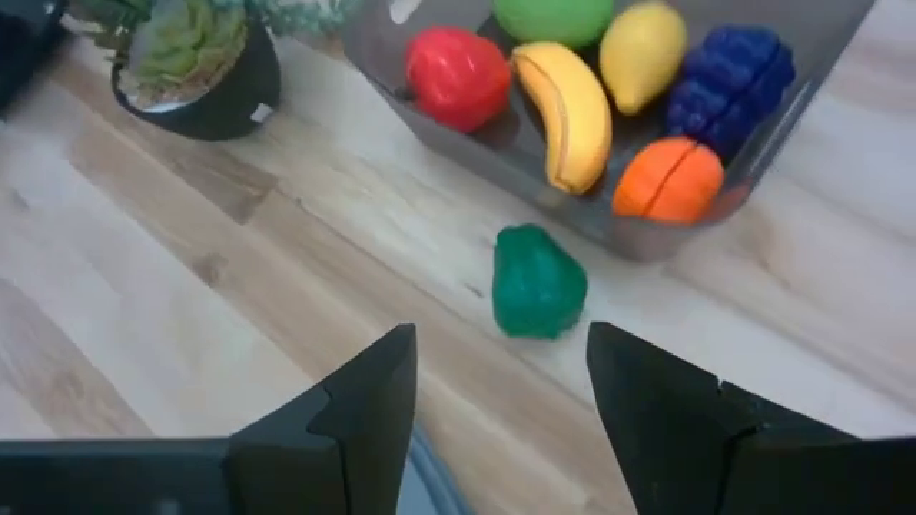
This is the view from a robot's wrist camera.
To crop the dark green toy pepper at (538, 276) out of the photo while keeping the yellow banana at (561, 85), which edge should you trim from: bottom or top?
Bottom
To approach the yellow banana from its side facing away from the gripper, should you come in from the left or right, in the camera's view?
Right
